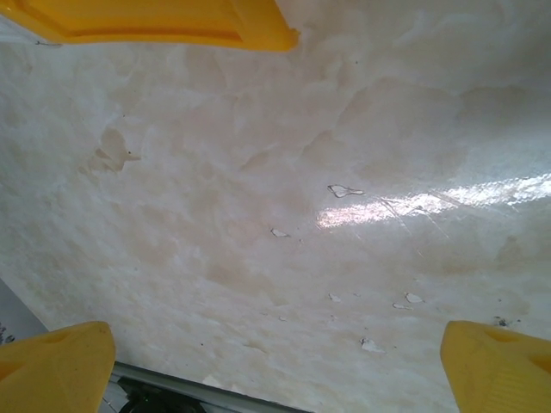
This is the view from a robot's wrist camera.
measured depth of pixel [297, 64] (mm) ... 141
lens-to-pixel [368, 365] distance (mm) ... 233
pixel [91, 340] depth (mm) ... 83
pixel [342, 222] camera distance (mm) ... 176
estimated depth of pixel [357, 67] (mm) ... 131
